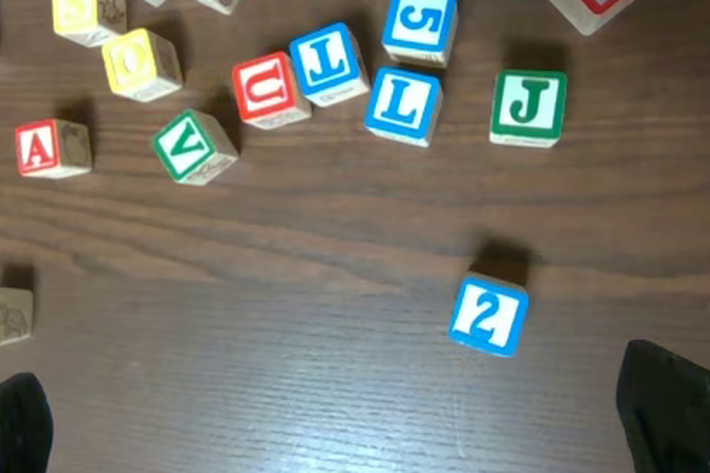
the yellow cube at [141, 56] broader than 0.6 inches

Yes

How far away does the yellow cube at [141, 56] sit from the point where this was shot?

About 12.1 inches from the camera.

